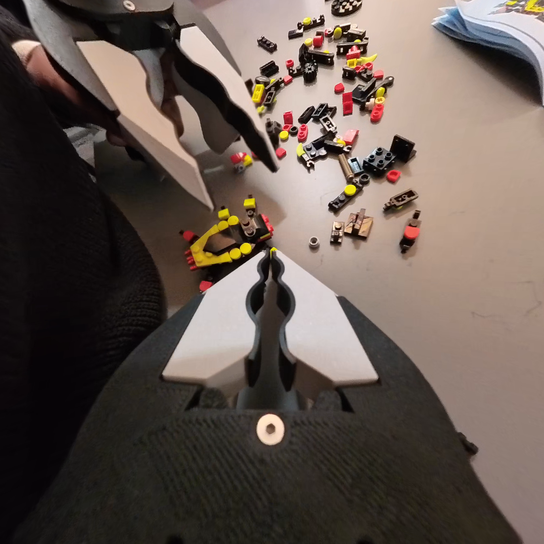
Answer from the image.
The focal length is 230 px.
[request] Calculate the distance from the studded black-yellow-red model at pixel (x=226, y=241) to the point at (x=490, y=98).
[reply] 225 millimetres
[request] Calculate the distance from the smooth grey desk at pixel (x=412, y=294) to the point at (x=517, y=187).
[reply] 99 millimetres
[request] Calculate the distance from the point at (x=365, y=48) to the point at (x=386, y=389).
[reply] 291 millimetres
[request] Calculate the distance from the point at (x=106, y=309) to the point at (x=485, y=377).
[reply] 222 millimetres
